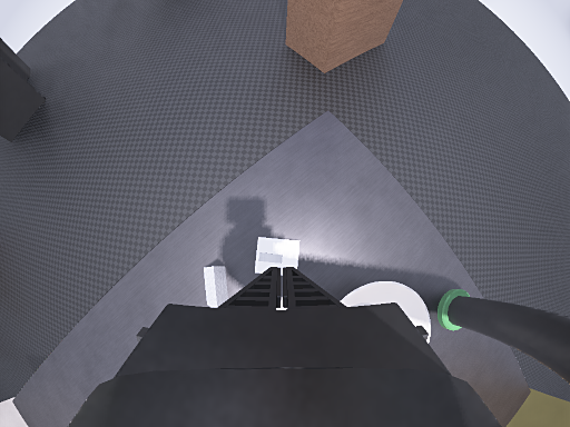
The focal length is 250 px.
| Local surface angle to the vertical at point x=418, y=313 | 22° |
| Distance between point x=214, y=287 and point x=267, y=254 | 115 mm |
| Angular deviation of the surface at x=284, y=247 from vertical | 90° |
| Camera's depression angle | 78° |
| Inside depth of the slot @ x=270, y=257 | 8 mm |
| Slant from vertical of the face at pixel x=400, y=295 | 24° |
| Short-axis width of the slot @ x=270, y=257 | 15 mm |
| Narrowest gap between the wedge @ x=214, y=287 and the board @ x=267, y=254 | 54 mm |
